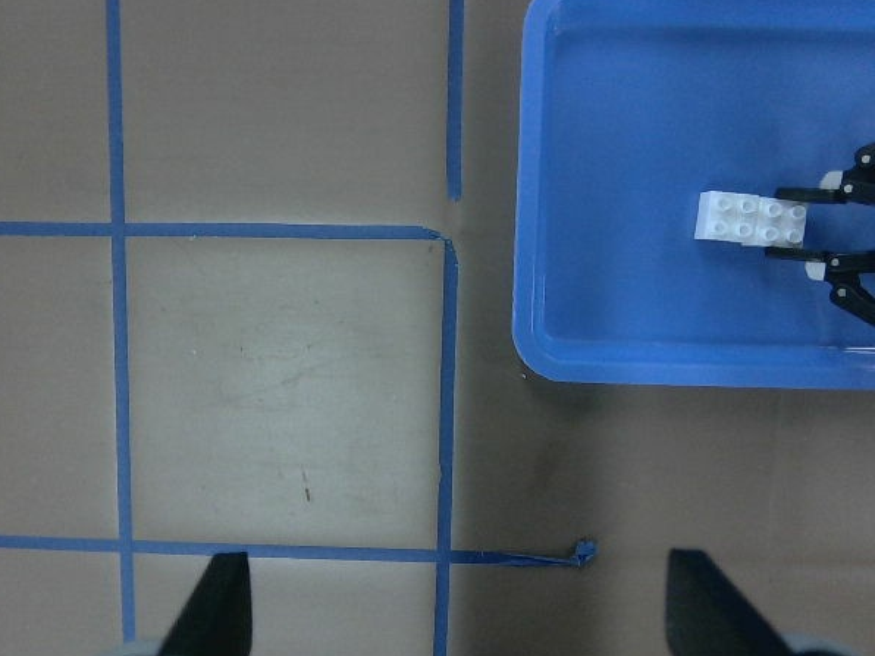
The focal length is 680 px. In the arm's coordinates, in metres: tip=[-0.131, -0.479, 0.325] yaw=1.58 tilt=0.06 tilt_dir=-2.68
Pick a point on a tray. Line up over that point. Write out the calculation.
Tray: pixel (674, 87)
Where the gripper would land: (442, 366)
Offset right in the picture ~ 0.162 m
Offset up in the picture ~ 0.191 m
Picture right, in the arm's axes = (cos(yaw), sin(yaw)) = (cos(1.58), sin(1.58)) = (-0.009, 1.000)
Picture up, in the arm's axes = (-sin(yaw), cos(yaw)) = (-1.000, -0.009)
Move = offset right * picture right + offset up * picture up = 0.162 * (-0.009, 1.000) + 0.191 * (-1.000, -0.009) = (-0.192, 0.160) m
Goal = tip + move = (-0.131, -0.479) + (-0.192, 0.160) = (-0.323, -0.319) m
Length of the move = sqrt((-0.192)**2 + 0.160**2) = 0.250 m
Already lined up (within 0.02 m)? 0.250 >= 0.02, so no
